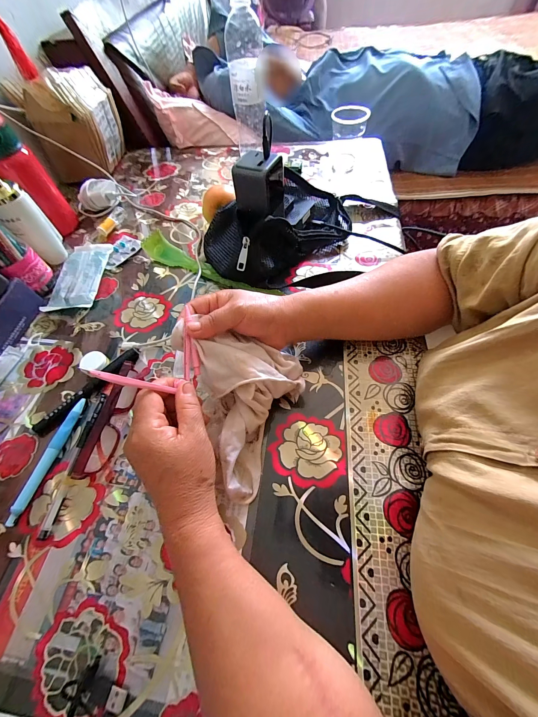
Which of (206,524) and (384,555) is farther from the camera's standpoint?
(384,555)

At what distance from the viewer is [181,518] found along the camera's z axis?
0.203m

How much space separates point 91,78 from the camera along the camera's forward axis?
53.5 centimetres

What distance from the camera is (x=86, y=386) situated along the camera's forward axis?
0.335 m

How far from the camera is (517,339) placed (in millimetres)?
201

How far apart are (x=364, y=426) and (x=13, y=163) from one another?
24.31 inches

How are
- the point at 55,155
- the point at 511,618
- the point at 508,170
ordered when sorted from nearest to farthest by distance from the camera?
the point at 511,618 < the point at 55,155 < the point at 508,170

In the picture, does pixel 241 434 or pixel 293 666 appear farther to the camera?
pixel 241 434

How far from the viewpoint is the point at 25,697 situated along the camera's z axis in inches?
8.23

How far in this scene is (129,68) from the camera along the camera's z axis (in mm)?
622

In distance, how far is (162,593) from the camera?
0.776ft

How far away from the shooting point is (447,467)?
0.200 m

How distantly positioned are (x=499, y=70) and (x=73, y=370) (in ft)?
4.042

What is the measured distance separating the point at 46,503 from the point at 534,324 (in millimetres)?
448

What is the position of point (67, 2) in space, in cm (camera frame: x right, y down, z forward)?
(-43.6, -77.1, 59.8)

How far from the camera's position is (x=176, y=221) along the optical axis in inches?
20.01

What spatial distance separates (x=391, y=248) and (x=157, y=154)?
0.596 metres

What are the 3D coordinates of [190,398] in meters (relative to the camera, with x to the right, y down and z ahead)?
(-0.069, 0.035, 0.243)

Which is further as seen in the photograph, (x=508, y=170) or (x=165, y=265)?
(x=508, y=170)

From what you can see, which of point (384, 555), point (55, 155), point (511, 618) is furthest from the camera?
point (55, 155)

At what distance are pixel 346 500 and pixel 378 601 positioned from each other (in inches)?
2.92

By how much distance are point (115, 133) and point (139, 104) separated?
123mm

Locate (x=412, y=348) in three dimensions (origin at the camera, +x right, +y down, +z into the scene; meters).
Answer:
(0.175, -0.012, 0.337)
